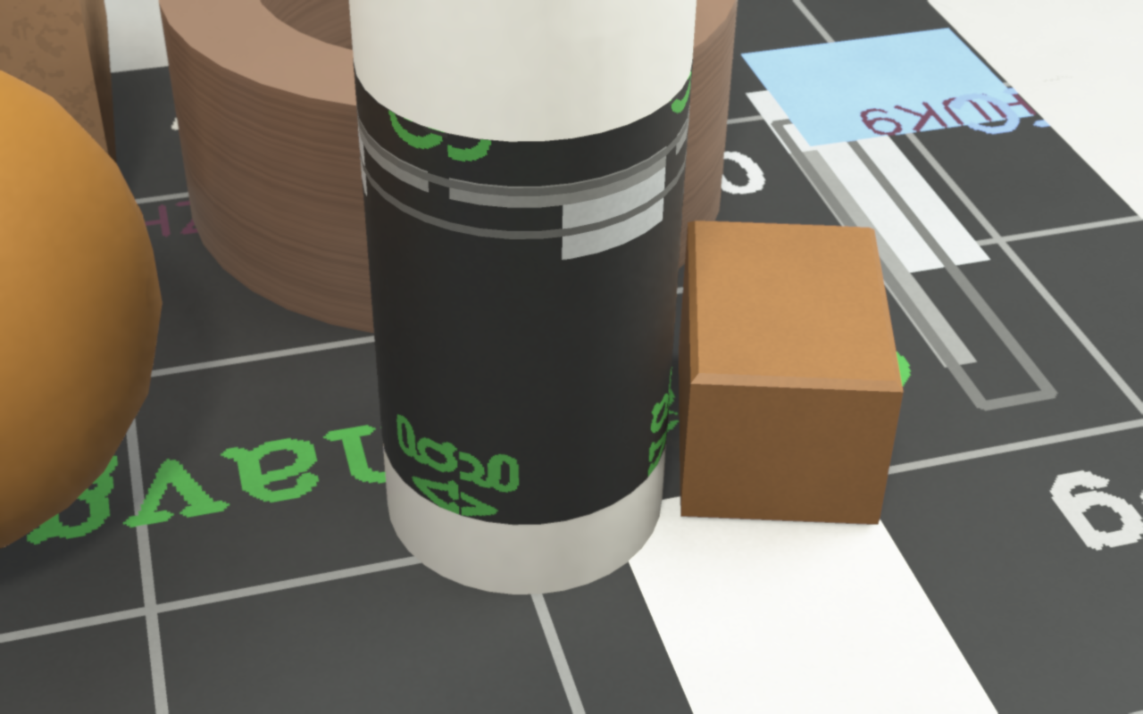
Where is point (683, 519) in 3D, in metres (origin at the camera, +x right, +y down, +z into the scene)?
(0.018, 0.026, 0.265)

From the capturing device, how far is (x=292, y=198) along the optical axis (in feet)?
0.950

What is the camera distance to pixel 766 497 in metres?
0.260

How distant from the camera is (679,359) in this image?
0.290 meters

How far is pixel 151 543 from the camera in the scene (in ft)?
0.850

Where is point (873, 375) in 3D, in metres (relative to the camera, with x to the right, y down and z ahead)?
(0.046, 0.003, 0.247)

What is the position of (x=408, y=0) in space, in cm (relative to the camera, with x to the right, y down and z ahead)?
(-1.9, -4.3, 19.5)

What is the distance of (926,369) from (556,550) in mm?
87

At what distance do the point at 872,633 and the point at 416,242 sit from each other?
0.092 meters

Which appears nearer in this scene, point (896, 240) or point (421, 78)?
point (421, 78)

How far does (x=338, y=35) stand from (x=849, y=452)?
16.1cm

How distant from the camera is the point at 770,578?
25.5 cm

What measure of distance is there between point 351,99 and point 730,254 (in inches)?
2.69

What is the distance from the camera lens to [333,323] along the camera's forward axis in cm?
30.4

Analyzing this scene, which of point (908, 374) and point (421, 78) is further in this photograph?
point (908, 374)

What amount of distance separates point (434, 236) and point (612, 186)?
0.96 inches

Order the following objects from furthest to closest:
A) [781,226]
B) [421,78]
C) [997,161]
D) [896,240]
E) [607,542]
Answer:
[997,161]
[896,240]
[781,226]
[607,542]
[421,78]

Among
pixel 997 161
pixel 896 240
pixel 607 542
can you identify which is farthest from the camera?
pixel 997 161

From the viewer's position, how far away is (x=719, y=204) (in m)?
0.334

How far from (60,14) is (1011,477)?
0.189 m

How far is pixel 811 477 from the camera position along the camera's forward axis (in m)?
0.257

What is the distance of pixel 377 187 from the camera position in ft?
0.715

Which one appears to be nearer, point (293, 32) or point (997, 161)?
point (293, 32)
